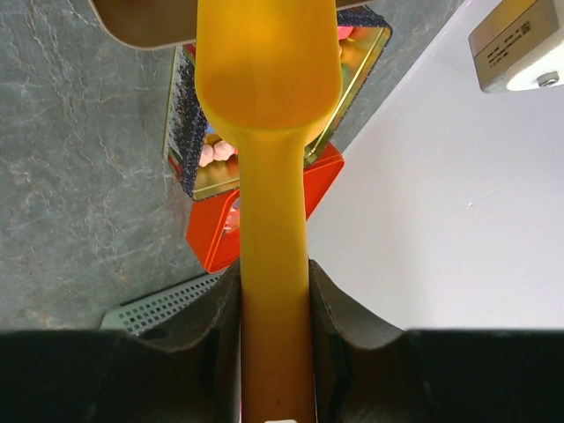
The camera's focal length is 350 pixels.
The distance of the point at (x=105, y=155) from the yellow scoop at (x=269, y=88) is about 8.9 inches.
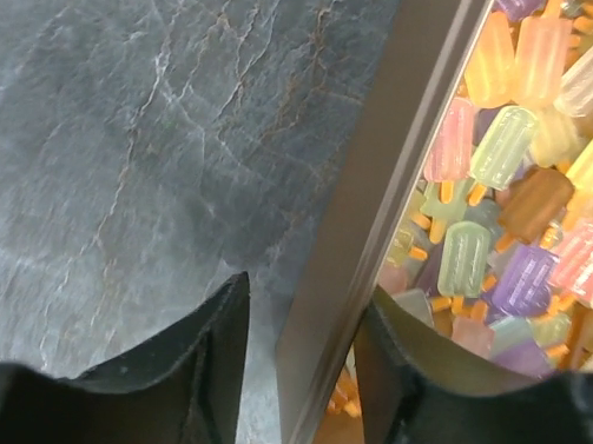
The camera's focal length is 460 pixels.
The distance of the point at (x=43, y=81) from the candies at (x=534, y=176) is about 6.5 inches.
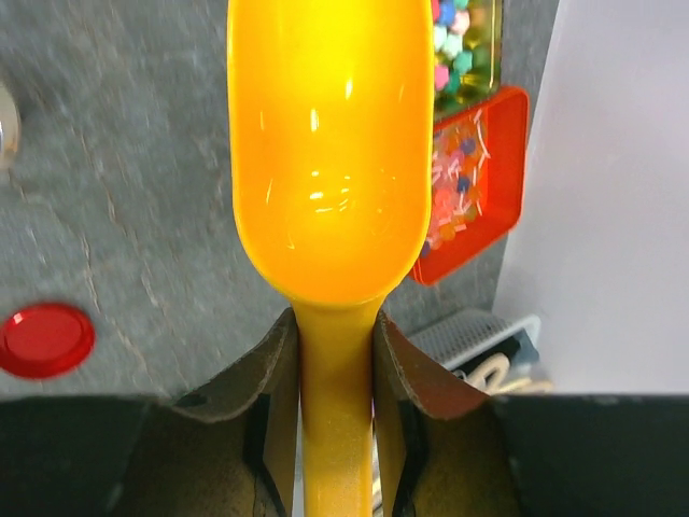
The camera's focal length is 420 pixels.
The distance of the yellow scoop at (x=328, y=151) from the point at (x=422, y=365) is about 3.0 inches.
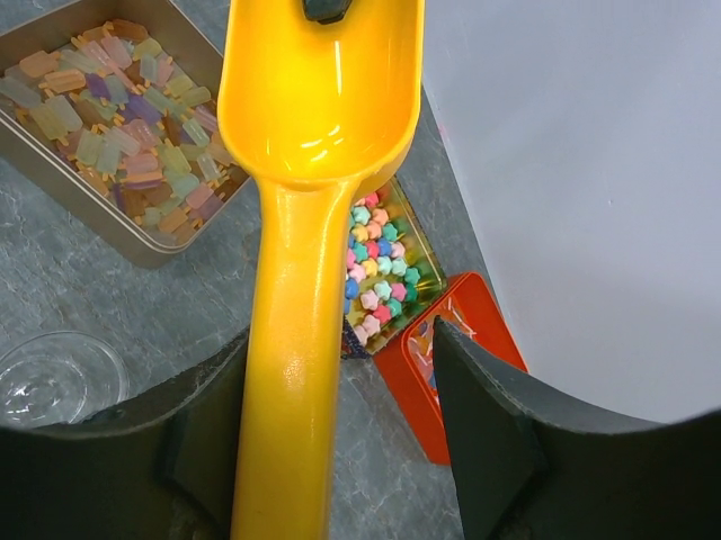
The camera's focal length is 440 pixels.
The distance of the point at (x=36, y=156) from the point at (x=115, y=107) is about 3.8 inches.
